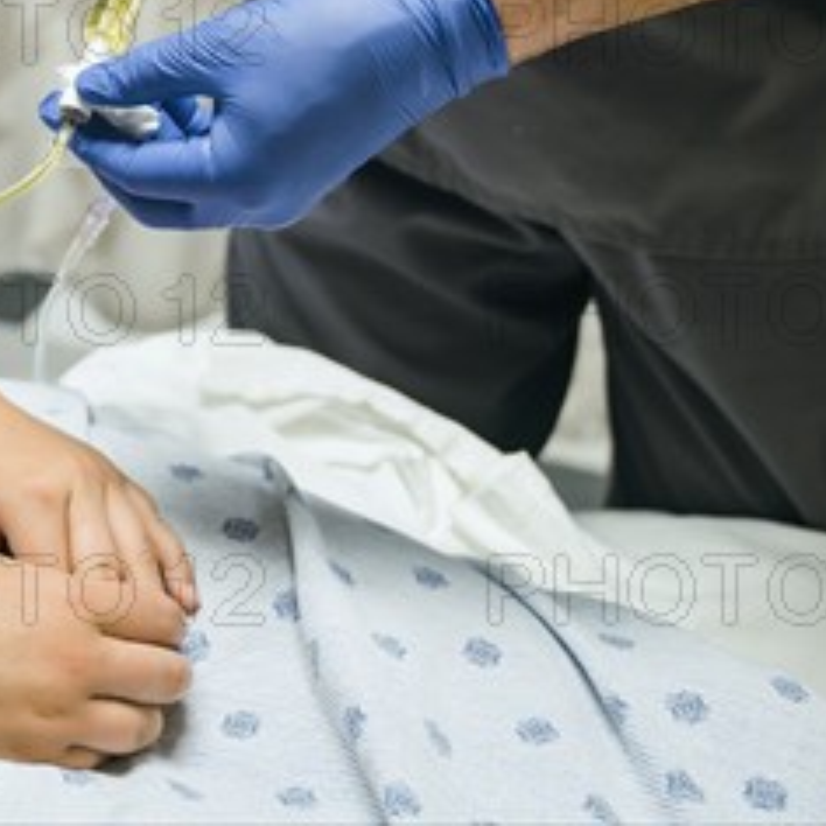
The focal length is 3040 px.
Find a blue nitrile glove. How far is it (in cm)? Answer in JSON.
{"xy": [288, 92], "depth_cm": 133.1}
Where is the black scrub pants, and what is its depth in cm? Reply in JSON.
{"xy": [670, 334], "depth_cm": 153.5}
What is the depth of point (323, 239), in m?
1.65
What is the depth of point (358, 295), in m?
1.66
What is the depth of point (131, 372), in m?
1.71
